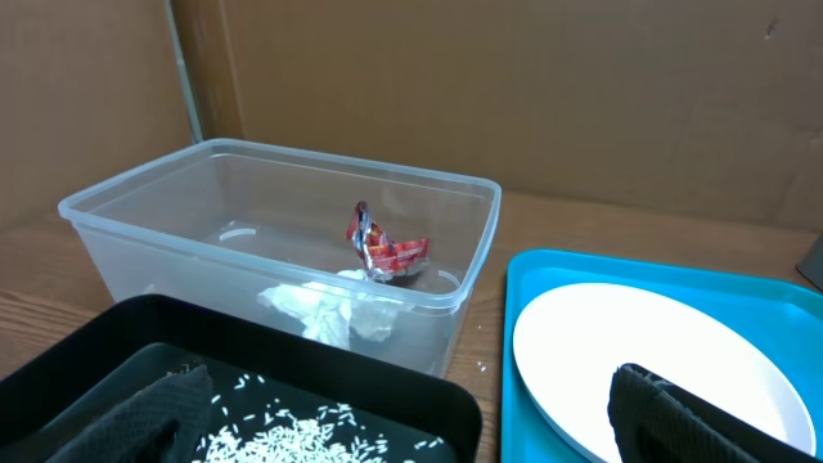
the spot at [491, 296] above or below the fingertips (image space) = above
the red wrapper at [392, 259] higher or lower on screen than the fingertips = higher
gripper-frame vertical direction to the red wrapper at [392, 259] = down
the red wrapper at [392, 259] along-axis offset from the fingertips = 228 mm
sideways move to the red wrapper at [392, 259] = 16 mm to the left
